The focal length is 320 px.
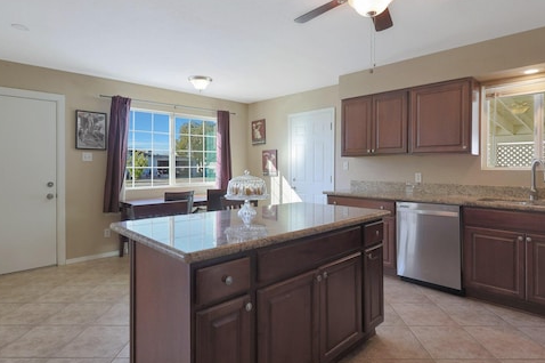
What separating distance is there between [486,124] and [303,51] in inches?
82.8

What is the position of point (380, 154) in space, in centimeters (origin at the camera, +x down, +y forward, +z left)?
(-33, 386, -130)

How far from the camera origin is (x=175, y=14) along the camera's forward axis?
2509 mm

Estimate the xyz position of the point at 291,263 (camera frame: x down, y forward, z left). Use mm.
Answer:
(411, 1676, -97)

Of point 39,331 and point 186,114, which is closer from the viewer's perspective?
point 39,331

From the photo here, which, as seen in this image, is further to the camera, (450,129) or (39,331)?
(450,129)

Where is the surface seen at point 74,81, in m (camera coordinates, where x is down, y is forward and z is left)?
(-1.28, 4.07, 2.51)

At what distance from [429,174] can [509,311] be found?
150cm

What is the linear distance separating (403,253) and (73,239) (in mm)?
3952

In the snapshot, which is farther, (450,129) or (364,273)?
(450,129)

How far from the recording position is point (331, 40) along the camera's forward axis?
10.1 ft

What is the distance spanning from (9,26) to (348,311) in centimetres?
352

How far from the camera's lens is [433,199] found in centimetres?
318

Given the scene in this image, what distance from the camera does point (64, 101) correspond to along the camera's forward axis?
4.00m

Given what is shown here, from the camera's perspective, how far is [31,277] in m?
3.63

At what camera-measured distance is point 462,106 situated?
3.17 metres

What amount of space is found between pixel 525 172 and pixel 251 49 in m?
2.98

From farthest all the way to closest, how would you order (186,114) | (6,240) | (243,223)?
(186,114) → (6,240) → (243,223)

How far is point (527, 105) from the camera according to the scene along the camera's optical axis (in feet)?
10.5

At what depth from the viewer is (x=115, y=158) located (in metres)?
4.31

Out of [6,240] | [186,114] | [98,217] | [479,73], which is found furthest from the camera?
[186,114]

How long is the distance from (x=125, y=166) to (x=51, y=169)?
2.78 feet

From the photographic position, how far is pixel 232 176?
19.0 ft
